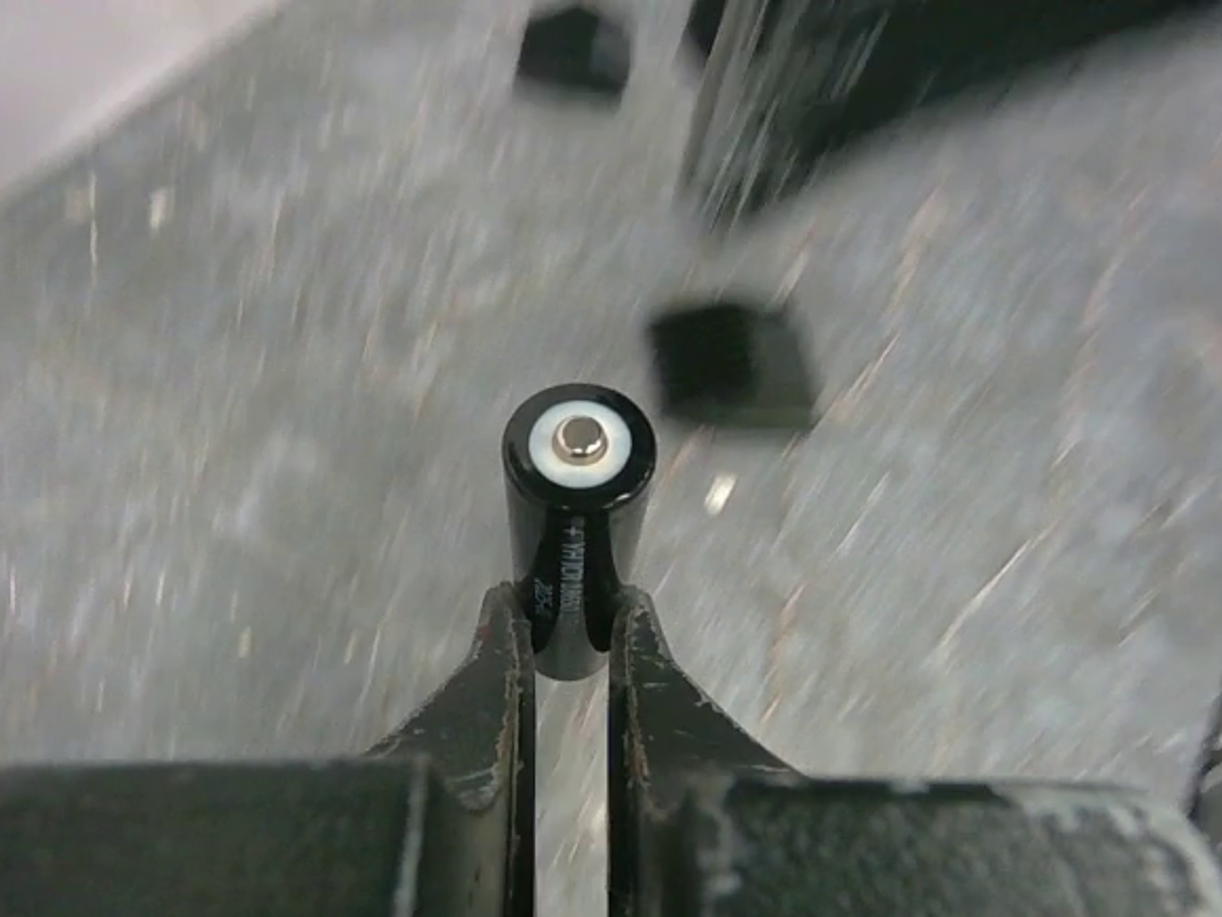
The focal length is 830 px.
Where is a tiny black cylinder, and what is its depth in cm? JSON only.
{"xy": [576, 504], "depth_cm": 10.5}
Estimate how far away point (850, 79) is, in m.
0.110
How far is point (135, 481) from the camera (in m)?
0.222
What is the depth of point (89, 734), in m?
0.191
